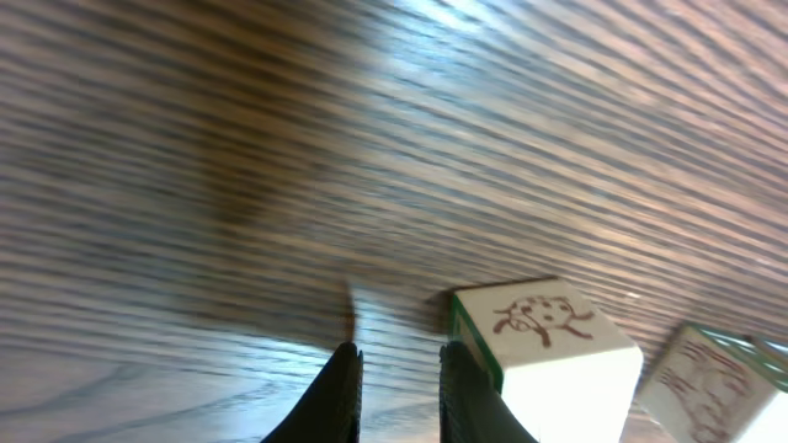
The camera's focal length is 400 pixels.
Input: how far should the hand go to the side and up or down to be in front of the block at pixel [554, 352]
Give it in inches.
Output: right by 1.3; up by 0.5
